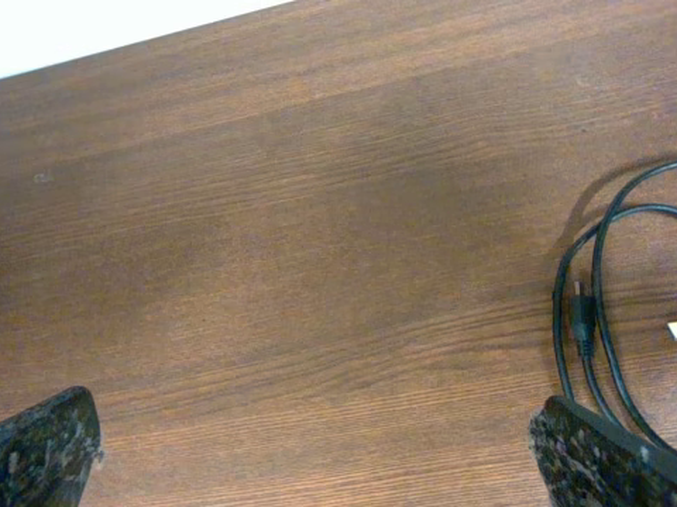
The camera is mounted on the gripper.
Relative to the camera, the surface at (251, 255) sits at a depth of 39.1 centimetres.
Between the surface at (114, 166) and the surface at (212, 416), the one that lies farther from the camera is the surface at (114, 166).
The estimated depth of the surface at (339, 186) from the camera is 40.5 centimetres.
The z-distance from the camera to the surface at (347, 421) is 32.8 centimetres.
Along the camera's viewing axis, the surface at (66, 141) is 47.7 centimetres out.
